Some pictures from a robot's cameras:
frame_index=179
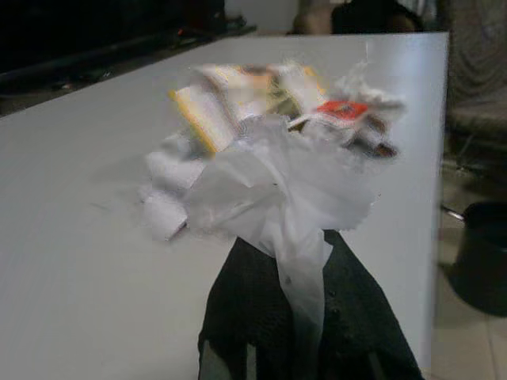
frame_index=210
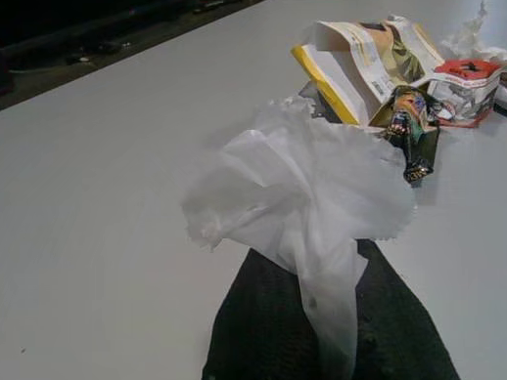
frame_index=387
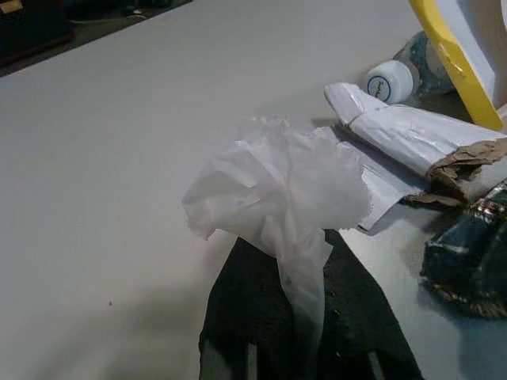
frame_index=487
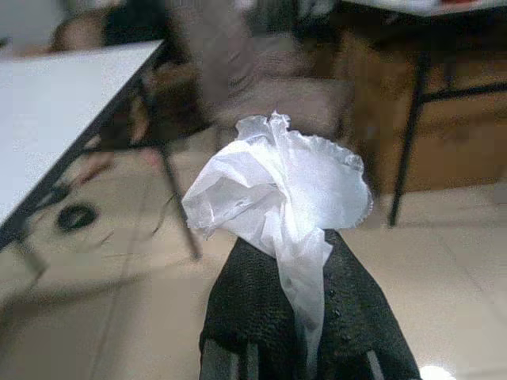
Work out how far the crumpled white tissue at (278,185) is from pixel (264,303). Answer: 1.1 inches
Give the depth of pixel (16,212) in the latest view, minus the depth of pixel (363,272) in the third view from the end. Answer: 9.0 inches
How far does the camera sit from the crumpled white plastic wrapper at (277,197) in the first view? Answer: 2.9 inches
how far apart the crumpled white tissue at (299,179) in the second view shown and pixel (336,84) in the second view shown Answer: 11.4 inches
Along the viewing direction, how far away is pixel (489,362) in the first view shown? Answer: 31.8 inches
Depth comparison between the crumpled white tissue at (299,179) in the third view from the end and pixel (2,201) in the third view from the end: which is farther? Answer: Pixel (2,201) in the third view from the end
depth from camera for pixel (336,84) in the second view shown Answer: 13.6 inches
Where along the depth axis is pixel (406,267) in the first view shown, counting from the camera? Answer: 8.3 inches
